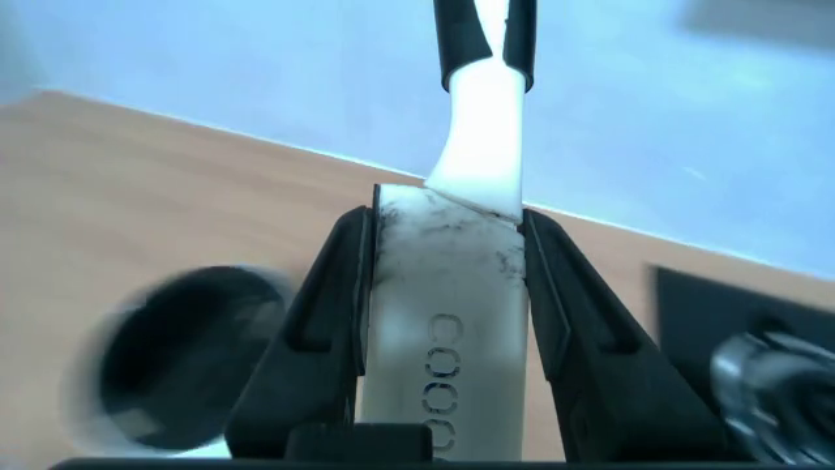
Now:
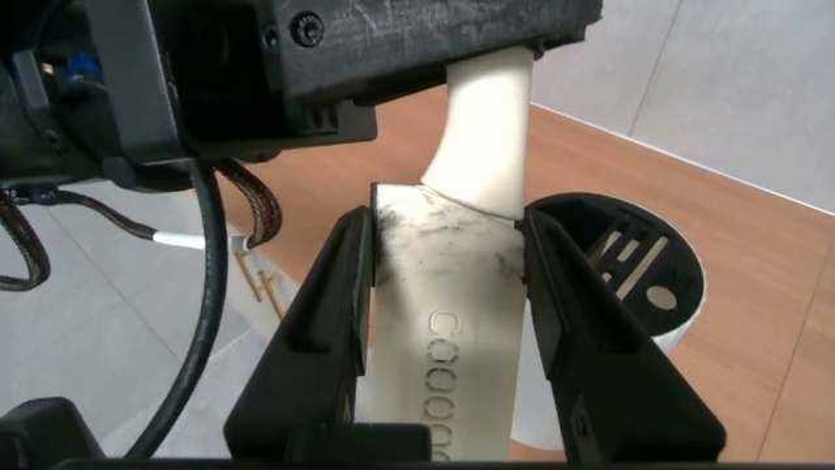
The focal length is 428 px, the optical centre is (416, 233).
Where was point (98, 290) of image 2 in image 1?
out of view
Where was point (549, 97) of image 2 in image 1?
[283, 141]
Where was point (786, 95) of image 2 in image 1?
hidden
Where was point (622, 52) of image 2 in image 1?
[329, 95]
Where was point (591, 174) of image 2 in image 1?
[325, 216]
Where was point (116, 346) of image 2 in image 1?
out of view
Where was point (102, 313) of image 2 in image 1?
out of view
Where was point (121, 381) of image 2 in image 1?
out of view
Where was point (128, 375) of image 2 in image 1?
out of view
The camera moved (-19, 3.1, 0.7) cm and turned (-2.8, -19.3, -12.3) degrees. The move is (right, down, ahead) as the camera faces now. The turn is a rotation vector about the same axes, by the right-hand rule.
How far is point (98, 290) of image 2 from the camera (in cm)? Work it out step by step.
Match in image 1: out of view, so can't triangulate
Depth by eye ≈ 97.8 cm
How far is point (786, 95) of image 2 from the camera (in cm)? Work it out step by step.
Match in image 1: hidden, so can't triangulate
Depth by eye ≈ 58.6 cm
